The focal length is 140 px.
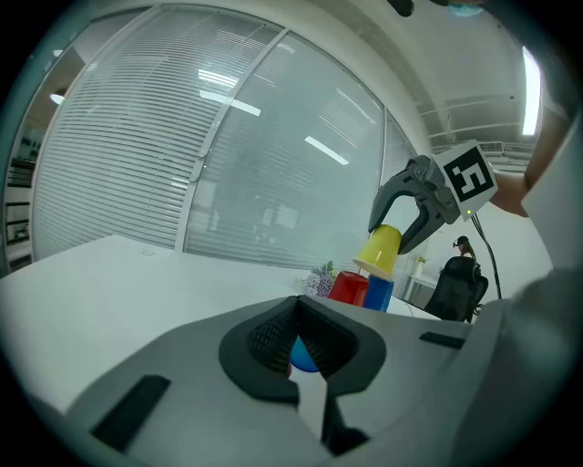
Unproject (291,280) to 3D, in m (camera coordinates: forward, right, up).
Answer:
(0.515, -0.008, -0.201)

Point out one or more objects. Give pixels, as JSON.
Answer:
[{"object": "dark chair", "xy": [460, 278]}]

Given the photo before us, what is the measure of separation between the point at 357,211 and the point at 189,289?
93.4 centimetres

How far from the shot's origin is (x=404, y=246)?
18.4 cm

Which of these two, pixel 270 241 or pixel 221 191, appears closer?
pixel 221 191

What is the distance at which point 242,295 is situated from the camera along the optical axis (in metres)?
0.320

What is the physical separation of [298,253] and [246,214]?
31.9cm

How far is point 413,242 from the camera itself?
0.175 meters

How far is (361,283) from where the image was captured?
6.81 inches

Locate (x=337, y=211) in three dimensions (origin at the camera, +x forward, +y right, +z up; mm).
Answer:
(777, 259, 103)

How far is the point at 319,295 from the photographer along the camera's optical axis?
419mm

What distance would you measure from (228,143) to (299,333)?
63.5 cm

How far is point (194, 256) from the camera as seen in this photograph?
0.442m

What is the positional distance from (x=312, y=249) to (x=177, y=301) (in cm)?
62.5

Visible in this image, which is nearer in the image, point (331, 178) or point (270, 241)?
point (270, 241)

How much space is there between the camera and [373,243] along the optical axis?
19.4 centimetres

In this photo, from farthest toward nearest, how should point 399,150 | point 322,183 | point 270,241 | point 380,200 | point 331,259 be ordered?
point 399,150
point 331,259
point 322,183
point 270,241
point 380,200

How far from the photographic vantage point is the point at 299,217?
66.9 cm
